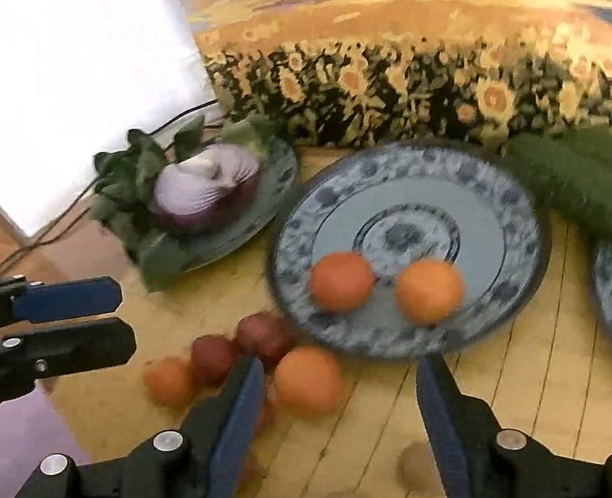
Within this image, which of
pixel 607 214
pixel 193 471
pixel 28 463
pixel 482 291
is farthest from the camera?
pixel 28 463

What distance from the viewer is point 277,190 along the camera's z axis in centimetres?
32.2

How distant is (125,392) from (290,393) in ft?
0.46

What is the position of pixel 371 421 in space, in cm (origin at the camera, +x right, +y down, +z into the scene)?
(3.2, 8.6, 18.6)

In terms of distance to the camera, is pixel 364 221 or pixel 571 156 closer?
pixel 571 156

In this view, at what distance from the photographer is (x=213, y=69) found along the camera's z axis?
363 mm

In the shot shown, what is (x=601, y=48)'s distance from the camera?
0.550 ft

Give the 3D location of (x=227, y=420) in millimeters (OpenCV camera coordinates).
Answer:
(-19, 39, 85)

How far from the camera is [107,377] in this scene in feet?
0.87

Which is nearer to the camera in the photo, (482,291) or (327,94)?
(482,291)

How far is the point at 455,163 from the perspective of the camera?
0.27 metres

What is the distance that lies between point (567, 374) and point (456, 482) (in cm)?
13.6

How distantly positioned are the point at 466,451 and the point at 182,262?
239 millimetres

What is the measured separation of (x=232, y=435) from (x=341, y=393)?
12.8cm

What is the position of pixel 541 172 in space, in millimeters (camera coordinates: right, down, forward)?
(128, -43, 190)

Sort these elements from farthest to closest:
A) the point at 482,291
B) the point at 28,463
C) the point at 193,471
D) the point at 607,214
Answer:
the point at 28,463, the point at 482,291, the point at 607,214, the point at 193,471

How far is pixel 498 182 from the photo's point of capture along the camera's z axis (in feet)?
0.79

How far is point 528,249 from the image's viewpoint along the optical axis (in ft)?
0.66

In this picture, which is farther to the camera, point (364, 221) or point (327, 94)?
point (327, 94)

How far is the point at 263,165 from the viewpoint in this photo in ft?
1.02

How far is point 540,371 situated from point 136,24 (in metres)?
0.48

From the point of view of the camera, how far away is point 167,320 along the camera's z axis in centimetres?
28.1

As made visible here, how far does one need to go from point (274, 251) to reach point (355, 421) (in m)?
0.12
